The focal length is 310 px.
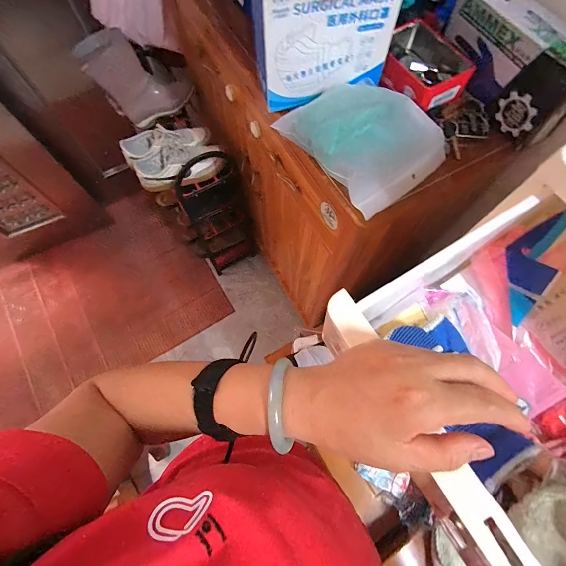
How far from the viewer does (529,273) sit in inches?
12.45

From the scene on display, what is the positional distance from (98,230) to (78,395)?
58.81 inches

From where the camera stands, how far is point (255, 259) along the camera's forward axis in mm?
1434

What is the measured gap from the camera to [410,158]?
0.440 metres

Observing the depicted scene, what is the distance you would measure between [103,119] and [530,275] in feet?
5.209

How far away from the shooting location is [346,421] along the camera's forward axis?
0.611 ft

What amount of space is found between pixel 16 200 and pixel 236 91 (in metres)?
1.083

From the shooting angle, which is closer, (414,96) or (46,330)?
(414,96)

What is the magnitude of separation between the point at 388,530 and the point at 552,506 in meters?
0.591

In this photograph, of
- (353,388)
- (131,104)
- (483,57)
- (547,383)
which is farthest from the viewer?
(131,104)

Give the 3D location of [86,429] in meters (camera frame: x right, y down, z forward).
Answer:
(-0.162, 0.121, 0.253)

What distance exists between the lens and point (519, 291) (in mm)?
322

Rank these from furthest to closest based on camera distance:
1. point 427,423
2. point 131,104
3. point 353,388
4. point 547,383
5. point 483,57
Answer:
point 131,104 > point 483,57 > point 547,383 > point 353,388 > point 427,423

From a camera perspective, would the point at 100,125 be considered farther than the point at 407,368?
Yes

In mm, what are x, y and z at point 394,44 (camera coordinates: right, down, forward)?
(209, -444, 571)

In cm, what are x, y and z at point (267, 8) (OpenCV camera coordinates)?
(-2.0, -35.8, 39.9)

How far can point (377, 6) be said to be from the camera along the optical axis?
42.9cm

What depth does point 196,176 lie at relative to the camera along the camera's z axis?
37.22 inches

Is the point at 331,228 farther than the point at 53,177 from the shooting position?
No

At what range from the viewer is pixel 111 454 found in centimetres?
25.0

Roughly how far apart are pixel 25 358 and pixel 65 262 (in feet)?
1.532

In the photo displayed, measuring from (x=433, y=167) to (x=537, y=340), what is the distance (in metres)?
0.290

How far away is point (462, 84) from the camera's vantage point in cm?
51.8
